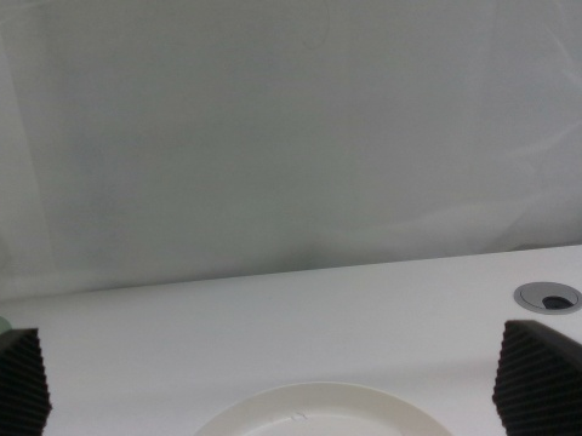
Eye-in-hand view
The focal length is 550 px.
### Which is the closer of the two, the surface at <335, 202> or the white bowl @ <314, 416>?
the white bowl @ <314, 416>

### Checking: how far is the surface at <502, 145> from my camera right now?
61.8 cm

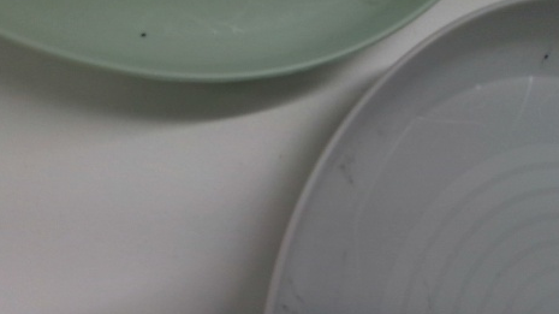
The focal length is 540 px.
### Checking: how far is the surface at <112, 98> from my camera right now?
12.1 cm

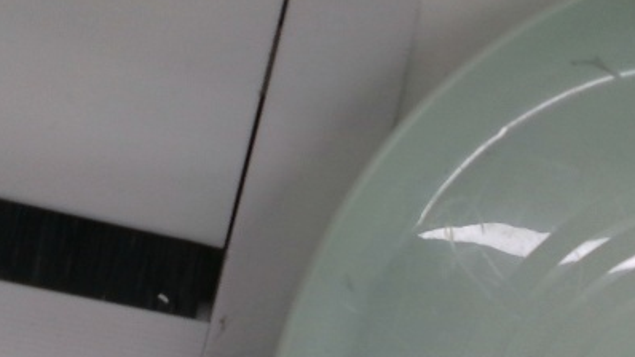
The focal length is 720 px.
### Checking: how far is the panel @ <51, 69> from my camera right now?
11.4 cm

